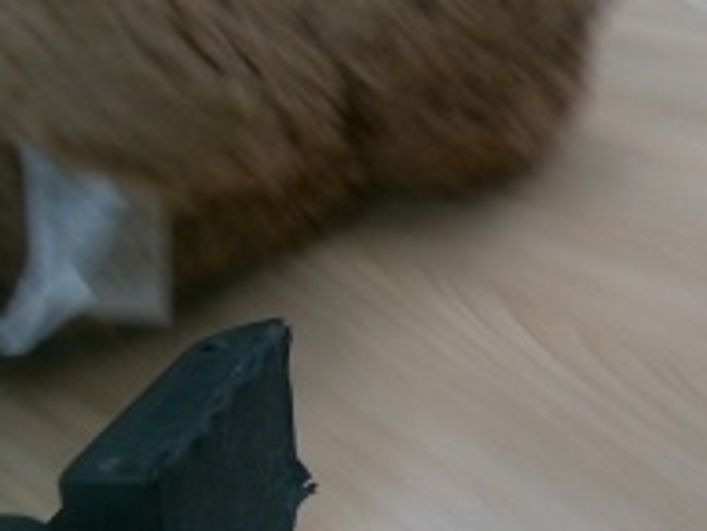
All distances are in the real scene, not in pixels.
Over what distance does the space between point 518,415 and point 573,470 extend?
2.6 centimetres

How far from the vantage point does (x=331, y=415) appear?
0.254m

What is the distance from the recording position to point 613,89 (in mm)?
358

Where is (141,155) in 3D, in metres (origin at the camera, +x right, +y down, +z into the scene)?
(-0.062, -0.033, 0.260)

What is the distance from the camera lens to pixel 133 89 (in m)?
0.258

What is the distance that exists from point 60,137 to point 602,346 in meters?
0.176

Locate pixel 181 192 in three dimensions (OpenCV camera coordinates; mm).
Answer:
(-52, -23, 268)

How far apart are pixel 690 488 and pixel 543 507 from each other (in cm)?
4.1

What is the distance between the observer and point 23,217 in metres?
0.258

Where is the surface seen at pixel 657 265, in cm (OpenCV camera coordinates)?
(10.7, 0.0, 26.9)

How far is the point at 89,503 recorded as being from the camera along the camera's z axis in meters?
0.064

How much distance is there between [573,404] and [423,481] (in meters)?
0.052

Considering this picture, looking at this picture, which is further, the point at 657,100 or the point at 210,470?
the point at 657,100

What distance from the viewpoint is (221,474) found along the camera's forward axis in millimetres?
74

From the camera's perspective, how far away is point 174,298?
31.3cm

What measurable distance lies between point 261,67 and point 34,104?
0.067 metres

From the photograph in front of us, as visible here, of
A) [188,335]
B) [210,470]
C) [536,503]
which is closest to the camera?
[210,470]

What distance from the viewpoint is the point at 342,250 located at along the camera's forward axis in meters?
0.313

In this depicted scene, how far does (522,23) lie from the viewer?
28.1cm

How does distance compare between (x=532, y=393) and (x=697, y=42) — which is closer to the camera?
(x=532, y=393)

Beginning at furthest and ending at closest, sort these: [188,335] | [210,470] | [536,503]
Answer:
1. [188,335]
2. [536,503]
3. [210,470]

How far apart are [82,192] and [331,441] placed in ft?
0.345
